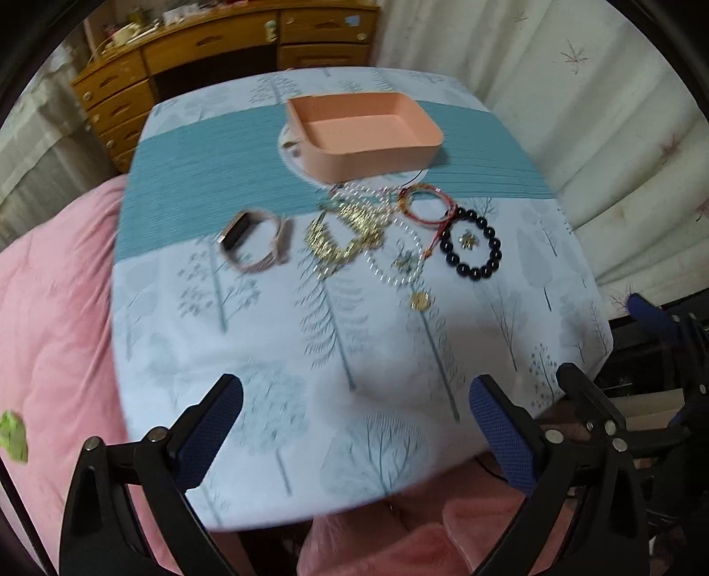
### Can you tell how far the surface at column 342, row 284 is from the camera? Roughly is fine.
26 centimeters

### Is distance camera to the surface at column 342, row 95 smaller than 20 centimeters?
No

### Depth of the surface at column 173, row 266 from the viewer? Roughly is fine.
24 centimeters

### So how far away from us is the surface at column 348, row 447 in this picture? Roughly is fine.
22 centimeters

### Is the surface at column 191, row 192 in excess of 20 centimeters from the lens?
Yes

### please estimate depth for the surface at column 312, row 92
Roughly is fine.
36 centimeters

